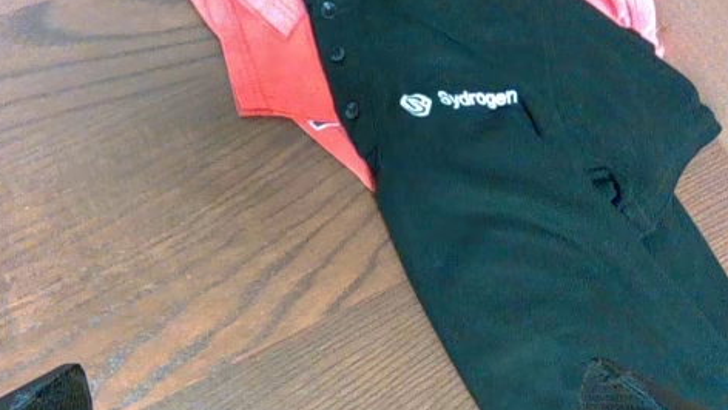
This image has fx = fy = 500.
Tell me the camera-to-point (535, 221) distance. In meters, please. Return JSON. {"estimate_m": 0.344}
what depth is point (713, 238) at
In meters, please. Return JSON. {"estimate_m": 0.400}
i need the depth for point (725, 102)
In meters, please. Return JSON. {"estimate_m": 0.416}
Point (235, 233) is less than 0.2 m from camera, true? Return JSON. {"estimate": false}
